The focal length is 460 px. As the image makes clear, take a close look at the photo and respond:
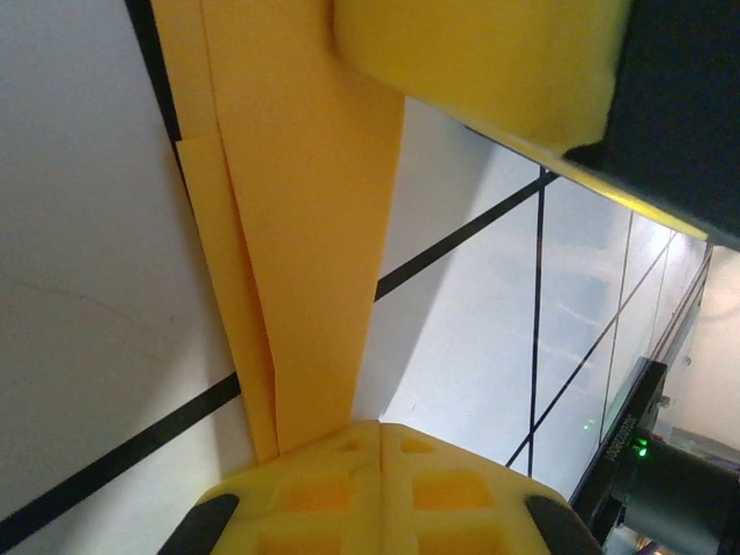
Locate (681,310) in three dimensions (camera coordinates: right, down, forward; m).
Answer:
(0.292, 0.028, 0.421)

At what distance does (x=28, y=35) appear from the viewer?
4.2 cm

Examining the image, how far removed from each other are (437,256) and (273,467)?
0.179 ft

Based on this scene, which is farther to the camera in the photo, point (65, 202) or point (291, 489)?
point (291, 489)

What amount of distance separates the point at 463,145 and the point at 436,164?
10 mm

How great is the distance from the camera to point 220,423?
6.9 centimetres

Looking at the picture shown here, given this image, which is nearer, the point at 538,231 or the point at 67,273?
the point at 67,273

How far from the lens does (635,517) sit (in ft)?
0.935

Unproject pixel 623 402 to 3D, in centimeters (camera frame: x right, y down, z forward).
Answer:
(17.8, 8.5, 31.5)

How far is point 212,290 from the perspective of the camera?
0.063 m

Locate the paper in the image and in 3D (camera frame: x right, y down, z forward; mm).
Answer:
(301, 231), at (-10, -7, 69)

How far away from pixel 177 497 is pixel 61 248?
0.040 meters

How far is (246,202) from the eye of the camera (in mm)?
61

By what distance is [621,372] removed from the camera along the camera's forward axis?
0.283m

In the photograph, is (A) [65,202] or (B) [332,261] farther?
(B) [332,261]

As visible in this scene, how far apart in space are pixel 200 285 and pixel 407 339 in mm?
51

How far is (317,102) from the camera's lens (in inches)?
2.59

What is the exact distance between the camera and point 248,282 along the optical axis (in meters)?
0.065
